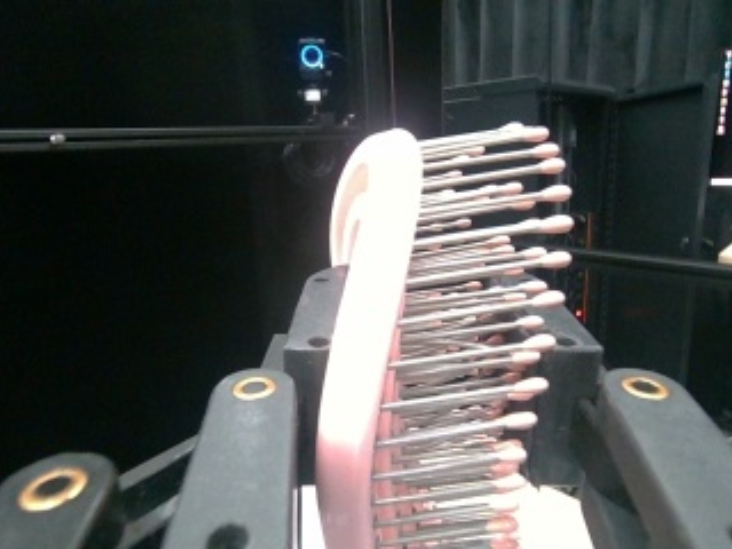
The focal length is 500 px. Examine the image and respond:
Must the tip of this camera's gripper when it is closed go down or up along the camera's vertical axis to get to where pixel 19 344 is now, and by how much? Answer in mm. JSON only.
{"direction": "down", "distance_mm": 131}

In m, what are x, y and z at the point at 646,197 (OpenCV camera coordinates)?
(0.882, -0.241, 1.540)

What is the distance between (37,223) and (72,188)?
91mm

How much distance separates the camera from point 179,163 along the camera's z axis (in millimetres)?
1134

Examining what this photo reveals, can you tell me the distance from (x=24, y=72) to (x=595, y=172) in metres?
1.652

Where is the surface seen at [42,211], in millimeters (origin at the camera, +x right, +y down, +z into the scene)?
(-627, -122, 970)

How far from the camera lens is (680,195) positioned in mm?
1372

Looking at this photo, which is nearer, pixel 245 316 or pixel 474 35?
pixel 245 316

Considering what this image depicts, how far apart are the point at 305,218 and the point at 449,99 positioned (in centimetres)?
56.7

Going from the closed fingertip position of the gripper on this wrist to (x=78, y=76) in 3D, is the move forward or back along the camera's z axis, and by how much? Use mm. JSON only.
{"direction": "forward", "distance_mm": 864}

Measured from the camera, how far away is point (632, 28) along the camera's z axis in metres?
1.705

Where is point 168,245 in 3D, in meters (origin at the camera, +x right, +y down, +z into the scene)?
(-0.454, -0.066, 1.151)

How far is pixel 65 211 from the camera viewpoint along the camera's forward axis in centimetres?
99.8

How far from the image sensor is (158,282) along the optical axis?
1.148 meters

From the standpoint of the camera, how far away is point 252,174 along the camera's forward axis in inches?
49.82

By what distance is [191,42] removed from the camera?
43.51 inches

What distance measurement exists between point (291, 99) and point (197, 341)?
0.660m

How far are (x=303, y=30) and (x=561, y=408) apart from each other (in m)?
1.366

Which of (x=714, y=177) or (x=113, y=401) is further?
(x=714, y=177)

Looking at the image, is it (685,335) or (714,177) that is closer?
(714,177)

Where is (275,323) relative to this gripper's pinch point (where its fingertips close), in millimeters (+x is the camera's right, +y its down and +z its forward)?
(-259, 129, 1266)

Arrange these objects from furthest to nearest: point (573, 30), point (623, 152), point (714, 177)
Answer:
1. point (573, 30)
2. point (623, 152)
3. point (714, 177)

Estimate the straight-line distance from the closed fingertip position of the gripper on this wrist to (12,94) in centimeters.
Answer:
108.8

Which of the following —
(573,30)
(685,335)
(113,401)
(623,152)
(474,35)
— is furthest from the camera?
(474,35)

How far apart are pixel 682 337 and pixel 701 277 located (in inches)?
26.64

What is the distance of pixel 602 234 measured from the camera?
1.772 metres

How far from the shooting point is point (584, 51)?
1817 mm
